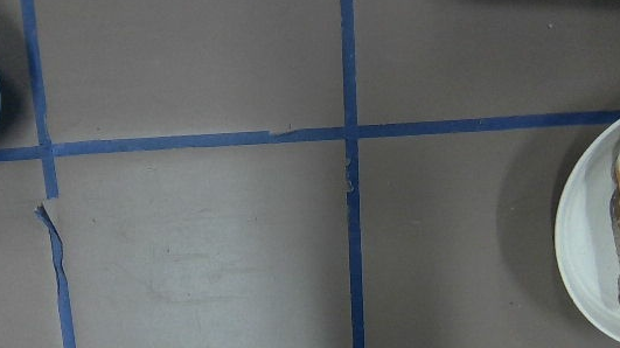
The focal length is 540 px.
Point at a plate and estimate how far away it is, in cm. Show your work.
Position in the image: (584, 241)
Endpoints: (606, 130), (606, 333)
Span in the image = 333 - 130 = 203 px
Actual span ≈ 15.6 cm
Depth = focal length × actual span / span in the image = 540 × 15.6 / 203 = 41.5 cm
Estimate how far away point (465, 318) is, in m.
0.448
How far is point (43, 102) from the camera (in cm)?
42.1
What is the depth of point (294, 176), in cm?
42.9
